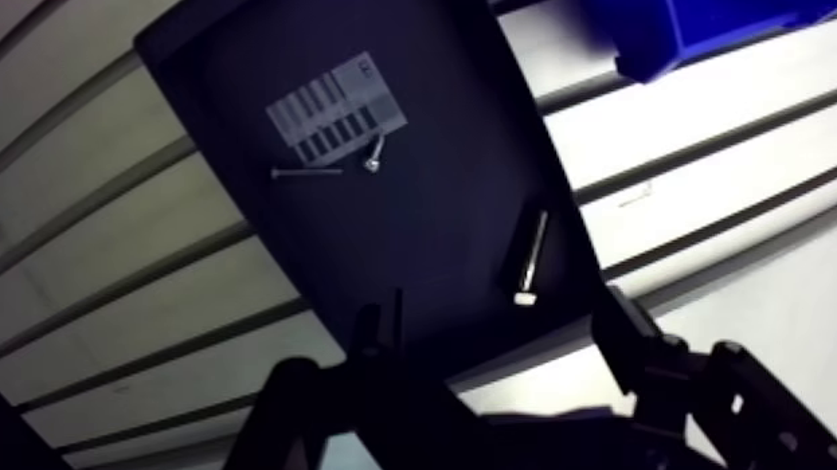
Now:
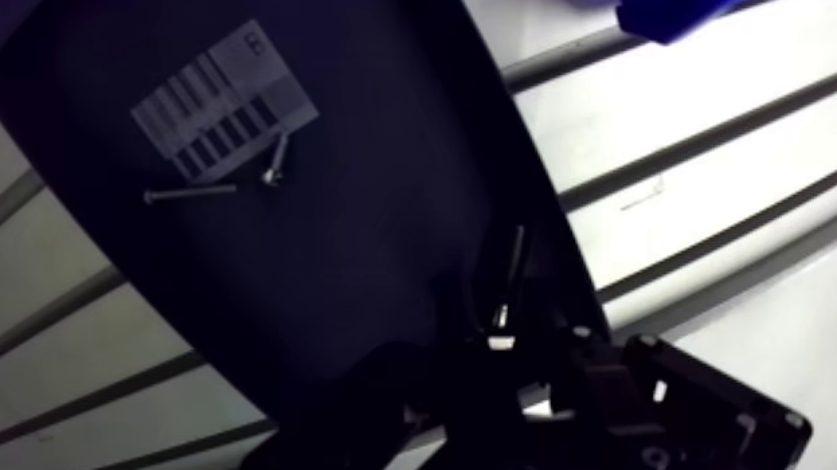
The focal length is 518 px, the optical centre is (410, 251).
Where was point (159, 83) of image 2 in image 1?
[290, 91]
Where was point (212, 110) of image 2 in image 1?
[330, 113]
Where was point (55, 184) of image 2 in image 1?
[210, 154]
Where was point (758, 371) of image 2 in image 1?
hidden
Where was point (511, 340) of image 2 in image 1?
[532, 297]
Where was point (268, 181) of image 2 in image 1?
[368, 167]
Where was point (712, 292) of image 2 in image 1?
[694, 278]
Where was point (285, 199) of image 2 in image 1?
[377, 183]
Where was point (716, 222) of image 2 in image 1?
[695, 220]
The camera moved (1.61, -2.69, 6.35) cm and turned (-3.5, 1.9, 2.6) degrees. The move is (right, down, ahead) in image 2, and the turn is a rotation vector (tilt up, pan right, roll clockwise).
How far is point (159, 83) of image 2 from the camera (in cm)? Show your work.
Match in image 1: (290, 91)
Lens distortion: too large to triangulate
Depth by eye: about 13.8 cm
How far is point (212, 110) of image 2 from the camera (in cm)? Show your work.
Match in image 1: (330, 113)
Lens distortion: too large to triangulate
Depth by eye: about 14.5 cm
